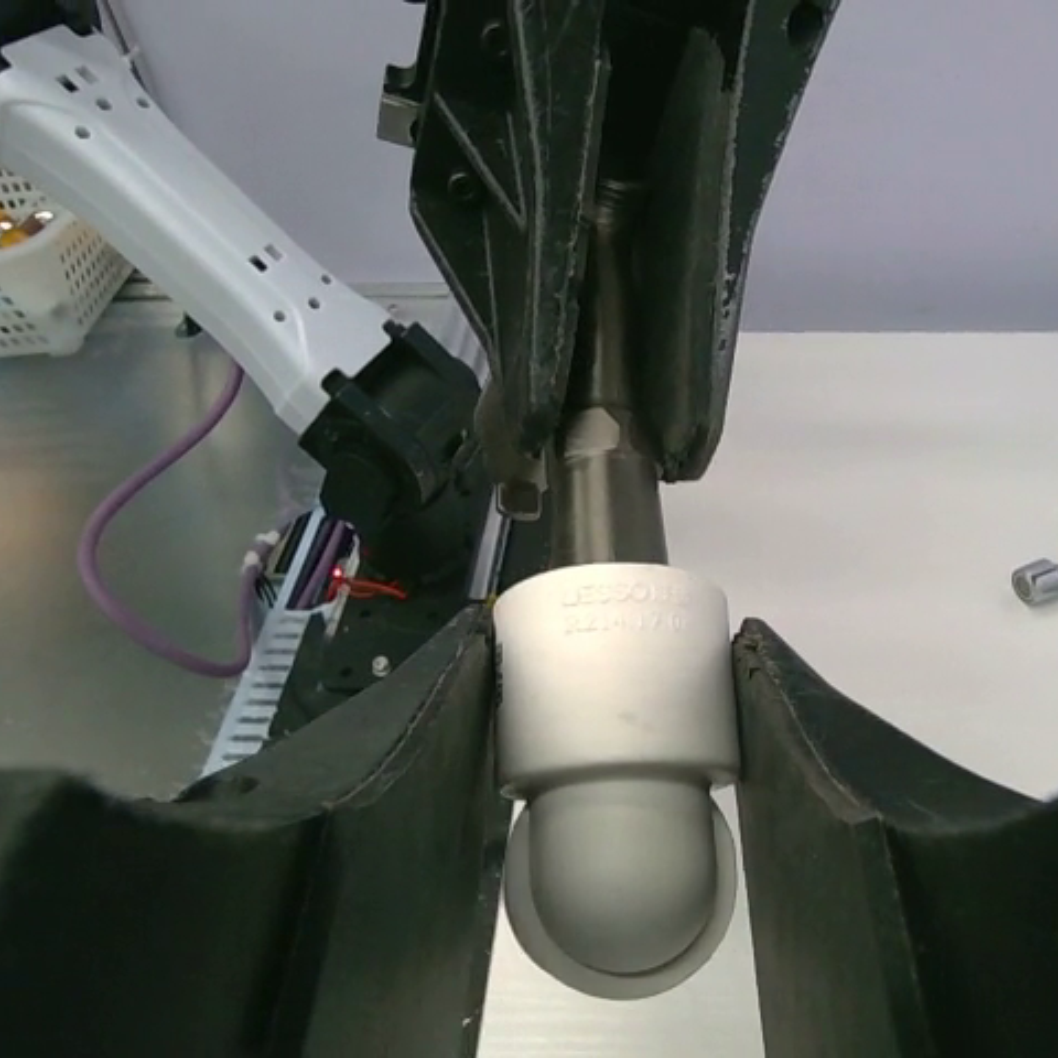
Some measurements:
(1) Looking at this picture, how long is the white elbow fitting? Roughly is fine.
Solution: 2 inches
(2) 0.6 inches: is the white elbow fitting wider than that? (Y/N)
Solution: Y
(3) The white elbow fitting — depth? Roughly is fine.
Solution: 4 inches
